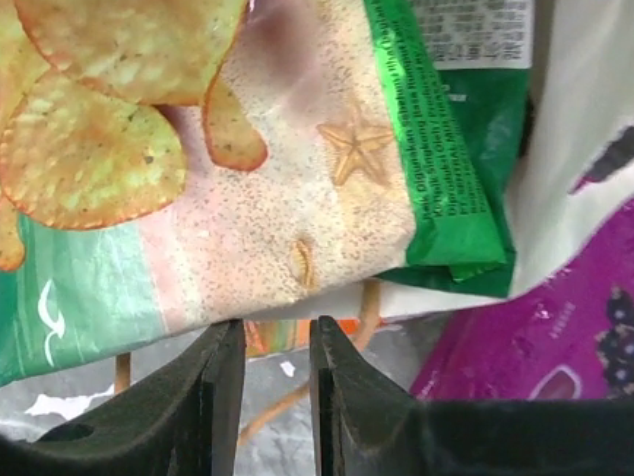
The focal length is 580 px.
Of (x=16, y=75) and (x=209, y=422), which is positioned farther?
(x=16, y=75)

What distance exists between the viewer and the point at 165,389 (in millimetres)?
91

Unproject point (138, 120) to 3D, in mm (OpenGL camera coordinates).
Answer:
(-43, 28, -136)

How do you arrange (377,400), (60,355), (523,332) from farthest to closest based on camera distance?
(523,332) > (60,355) > (377,400)

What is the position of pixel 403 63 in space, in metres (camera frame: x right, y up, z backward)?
(0.021, 0.043, -0.144)

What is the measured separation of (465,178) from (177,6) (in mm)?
83

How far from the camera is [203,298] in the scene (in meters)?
0.128

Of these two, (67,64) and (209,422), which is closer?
(209,422)

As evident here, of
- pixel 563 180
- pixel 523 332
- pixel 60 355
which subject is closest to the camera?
pixel 60 355

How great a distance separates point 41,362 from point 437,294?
3.91 inches

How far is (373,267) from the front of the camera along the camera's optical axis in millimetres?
138

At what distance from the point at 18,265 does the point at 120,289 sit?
24 mm

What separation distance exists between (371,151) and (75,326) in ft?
0.256

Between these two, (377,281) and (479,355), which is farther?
(479,355)

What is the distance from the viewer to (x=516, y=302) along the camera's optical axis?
0.237 metres

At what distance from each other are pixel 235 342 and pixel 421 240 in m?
0.051

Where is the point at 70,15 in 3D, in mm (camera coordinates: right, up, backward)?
(-61, 55, -142)

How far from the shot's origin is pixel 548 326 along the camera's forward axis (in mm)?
234

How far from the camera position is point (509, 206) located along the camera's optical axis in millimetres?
157

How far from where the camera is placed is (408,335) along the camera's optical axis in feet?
0.976

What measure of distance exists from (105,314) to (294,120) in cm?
6.2

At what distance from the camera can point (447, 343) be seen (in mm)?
257

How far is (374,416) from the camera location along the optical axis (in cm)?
7.7
